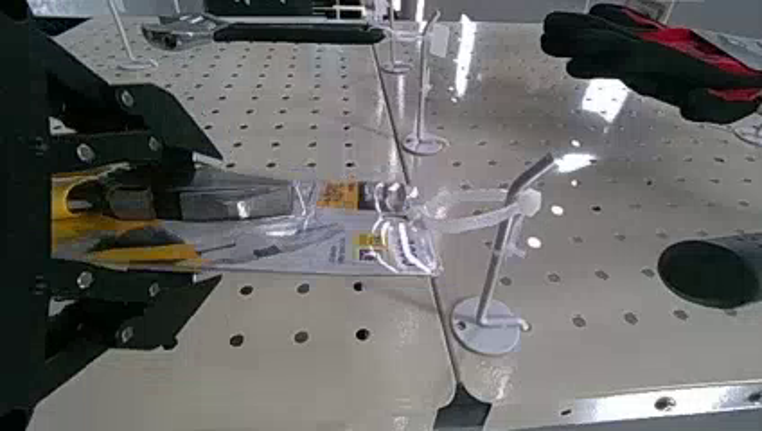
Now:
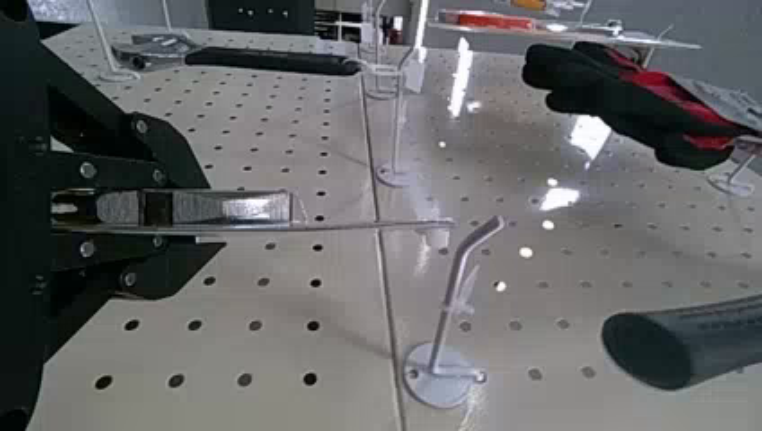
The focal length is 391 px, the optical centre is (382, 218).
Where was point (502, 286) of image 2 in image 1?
[537, 243]
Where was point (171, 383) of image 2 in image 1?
[232, 342]
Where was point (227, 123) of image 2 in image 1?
[249, 103]
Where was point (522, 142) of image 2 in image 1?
[542, 107]
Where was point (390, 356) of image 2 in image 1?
[437, 311]
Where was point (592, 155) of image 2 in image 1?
[614, 116]
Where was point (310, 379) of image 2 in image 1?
[362, 335]
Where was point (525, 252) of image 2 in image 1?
[556, 209]
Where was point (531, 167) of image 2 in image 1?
[554, 130]
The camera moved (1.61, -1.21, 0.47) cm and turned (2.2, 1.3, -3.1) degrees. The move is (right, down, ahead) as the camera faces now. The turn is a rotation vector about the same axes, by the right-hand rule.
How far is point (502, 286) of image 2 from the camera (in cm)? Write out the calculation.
Same point in image 1: (537, 243)
Lens distortion: small
Corrected for the turn = (537, 243) rotated by (-2.2, -1.3, 3.1) degrees = (525, 266)
Parallax in x = 525 − 502 = 23 px
Pixels from centre = 525 − 382 = 143 px
Depth = (focal length × move right − pixels from centre × move ahead) / parallax = (391 × 1.61 − 143 × 0.47) / 23 = (629.51 − 67.21) / 23 = 562.3 / 23 = 24.4 cm
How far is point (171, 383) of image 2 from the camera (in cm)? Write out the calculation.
Same point in image 1: (232, 342)
Lens distortion: small
Corrected for the turn = (232, 342) rotated by (-2.2, -1.3, 3.1) degrees = (213, 351)
Parallax in x = 213 − 171 = 42 px
Pixels from centre = 213 − 382 = -169 px
Depth = (focal length × move right − pixels from centre × move ahead) / parallax = (391 × 1.61 − (-169) × 0.47) / 42 = (629.51 − (-79.43)) / 42 = 708.94 / 42 = 16.9 cm
